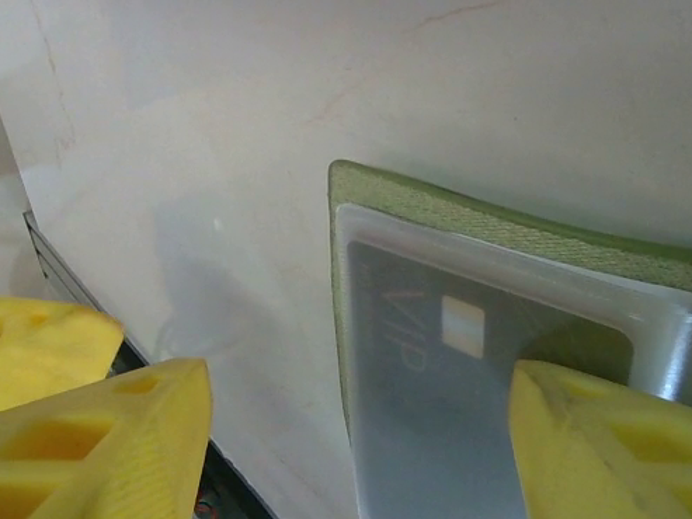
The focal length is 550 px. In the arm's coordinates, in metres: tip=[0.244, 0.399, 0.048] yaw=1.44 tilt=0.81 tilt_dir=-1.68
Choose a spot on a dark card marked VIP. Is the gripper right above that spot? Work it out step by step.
Dark card marked VIP: at (462, 342)
Where the gripper would land: (446, 323)
Error right in the picture ≈ 0.004 m
Error up in the picture ≈ -0.002 m
Picture right, in the arm's axes = (cos(yaw), sin(yaw)) = (cos(1.44), sin(1.44)) = (0.130, 0.991)
Picture up, in the arm's axes = (-sin(yaw), cos(yaw)) = (-0.991, 0.130)
Move = error right · picture right + error up · picture up = 0.004 · (0.130, 0.991) + (-0.002) · (-0.991, 0.130) = (0.003, 0.004) m
Target = tip + move = (0.244, 0.399) + (0.003, 0.004) = (0.247, 0.403) m
Length of the move = √(0.003² + 0.004²) = 0.005 m
Lined up (within 0.02 m)? 0.005 < 0.02, so yes
